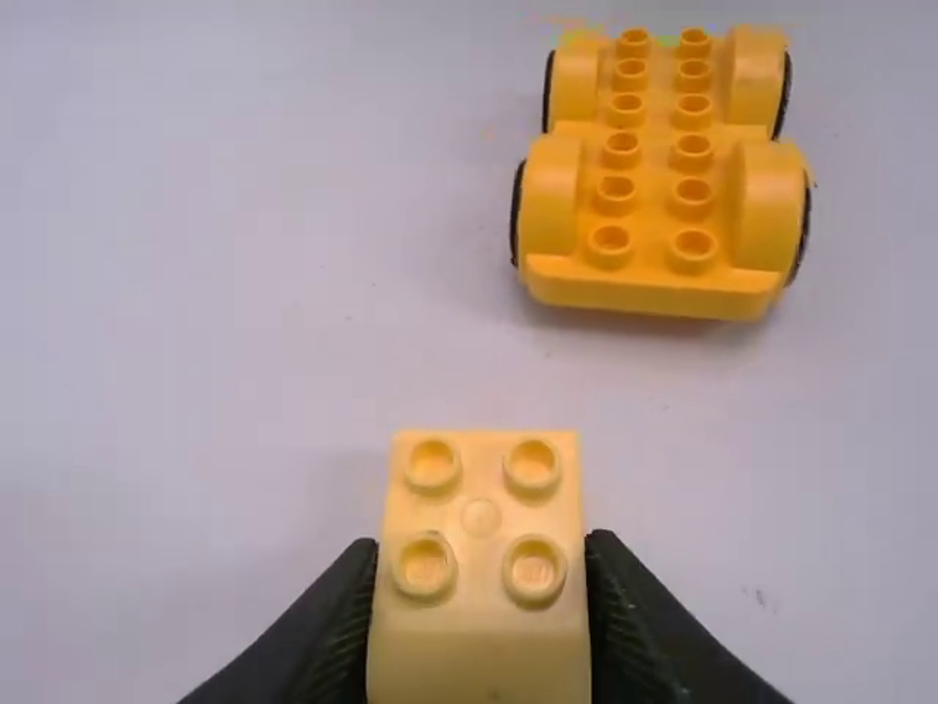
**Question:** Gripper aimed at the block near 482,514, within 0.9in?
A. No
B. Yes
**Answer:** B

